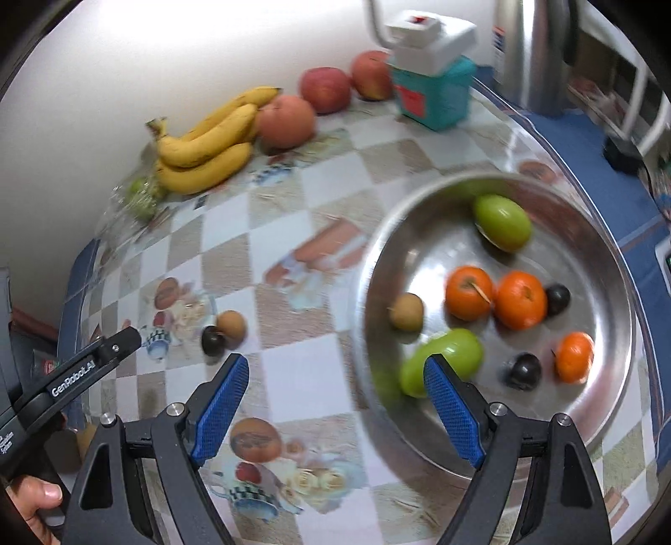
The surface at (474, 209) sits 17.9 cm from the camera.
The camera sees the dark plum at (213, 341) at a depth of 20.1 cm.
The small brown fruit at (407, 311) sits 16.3 cm from the camera.
In this photo, of the surface at (217, 482) and the surface at (529, 287), the one closer to the camera is the surface at (529, 287).
The estimated depth of the surface at (487, 190) from the camera is 17.3 cm.
Along the camera's viewing axis, the surface at (176, 390) is 21.6 cm out.
